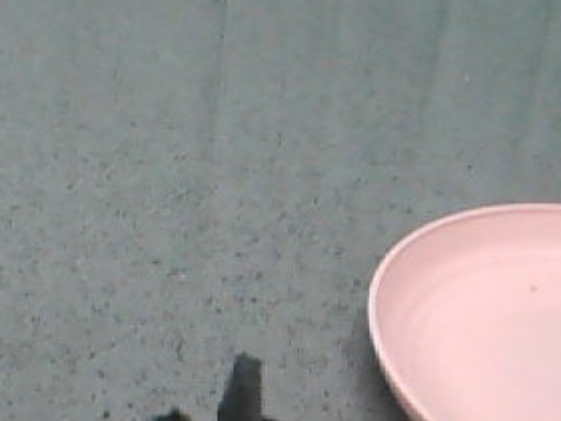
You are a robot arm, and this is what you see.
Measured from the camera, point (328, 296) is 0.407m away.
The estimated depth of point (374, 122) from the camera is 0.565m.
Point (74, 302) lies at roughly 0.385m from the camera.
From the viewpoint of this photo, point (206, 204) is 0.464m away.
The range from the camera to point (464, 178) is 0.516m.
